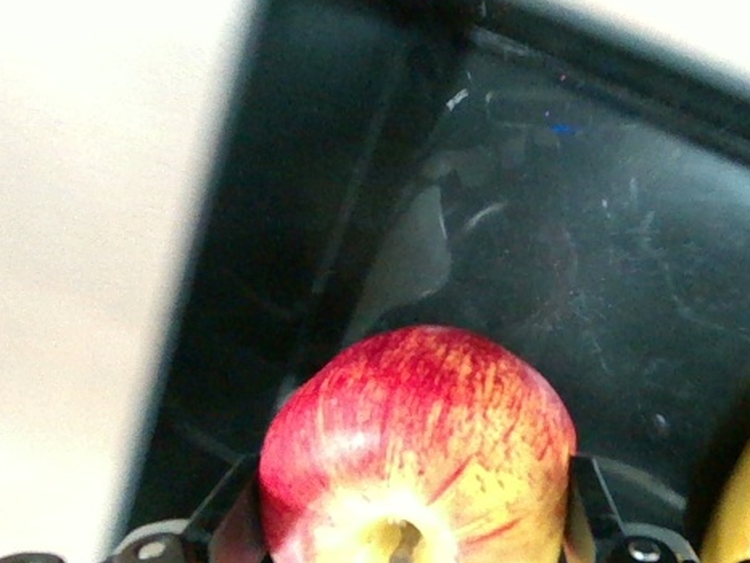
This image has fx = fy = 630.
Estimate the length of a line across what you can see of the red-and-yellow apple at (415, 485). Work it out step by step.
Physical size: about 6.7 cm
Endpoints: (260, 466), (566, 504)
Size in the image = sqrt((566 - 260)^2 + (504 - 466)^2) = 308 px
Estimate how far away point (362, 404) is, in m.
0.13
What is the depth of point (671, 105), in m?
0.22
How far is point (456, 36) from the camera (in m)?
0.23
